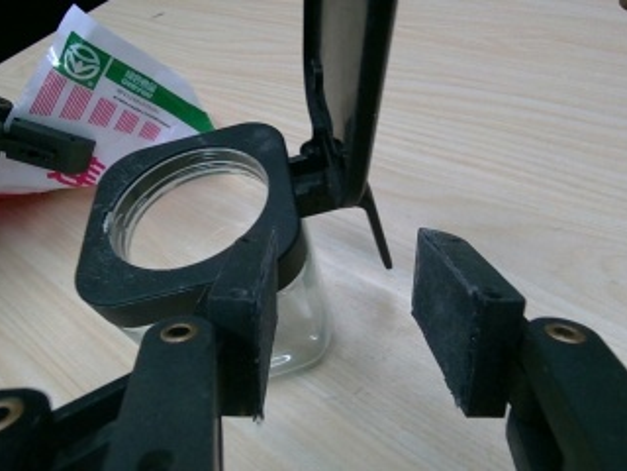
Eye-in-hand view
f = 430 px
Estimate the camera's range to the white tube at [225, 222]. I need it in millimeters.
not in this picture
What's the distance to the black collar at [132, 285] from the camera position? I need it in millimeters.
about 126 mm
